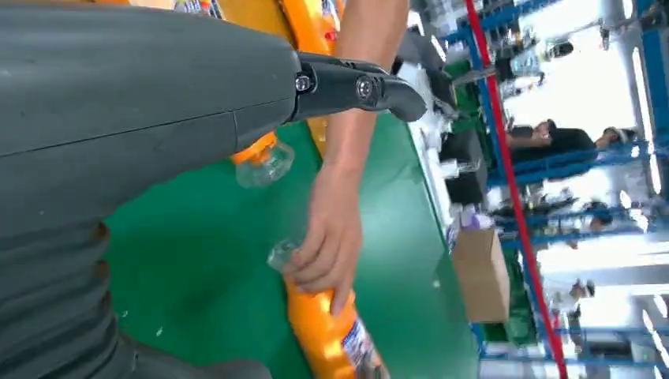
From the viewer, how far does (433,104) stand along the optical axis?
1.179 m

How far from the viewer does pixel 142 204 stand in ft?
0.947

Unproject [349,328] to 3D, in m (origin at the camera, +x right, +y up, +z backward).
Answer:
(0.011, -0.161, -0.398)

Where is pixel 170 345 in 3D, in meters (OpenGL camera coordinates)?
(-0.145, -0.131, -0.285)

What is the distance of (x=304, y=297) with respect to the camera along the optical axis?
14.98 inches

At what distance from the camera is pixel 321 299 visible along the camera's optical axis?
383mm

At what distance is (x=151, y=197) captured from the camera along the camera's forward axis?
29.7 centimetres

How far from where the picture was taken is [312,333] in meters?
0.382

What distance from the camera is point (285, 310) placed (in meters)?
0.407

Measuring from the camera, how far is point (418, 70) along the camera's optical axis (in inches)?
43.01

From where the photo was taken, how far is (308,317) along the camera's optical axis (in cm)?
38.1
